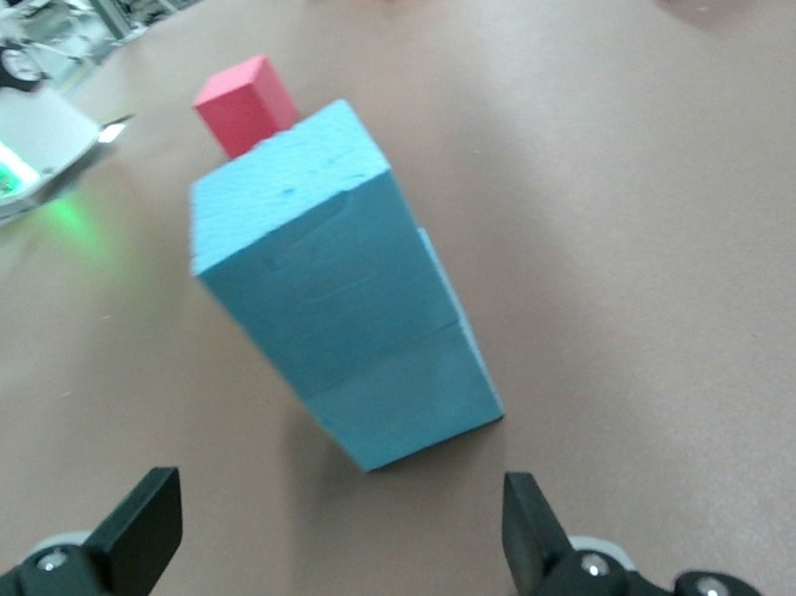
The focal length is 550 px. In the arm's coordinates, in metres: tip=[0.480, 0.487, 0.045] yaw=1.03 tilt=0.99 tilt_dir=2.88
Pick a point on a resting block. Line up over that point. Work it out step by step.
Resting block: pixel (245, 105)
Going straight down, the gripper lands at: (412, 546)
Error right in the picture ≈ -0.111 m
Error up in the picture ≈ 0.367 m
Picture right, in the arm's axes = (cos(yaw), sin(yaw)) = (cos(1.03), sin(1.03)) = (0.515, 0.857)
Picture up, in the arm's axes = (-sin(yaw), cos(yaw)) = (-0.857, 0.515)
Move = error right × picture right + error up × picture up = -0.111 × (0.515, 0.857) + 0.367 × (-0.857, 0.515) = (-0.372, 0.094) m
New position = tip + move = (0.480, 0.487) + (-0.372, 0.094) = (0.108, 0.581) m
Distance to move = √((-0.372)² + 0.094²) = 0.384 m
Lined up before moving (within 0.02 m)? 0.384 ≥ 0.02, so no
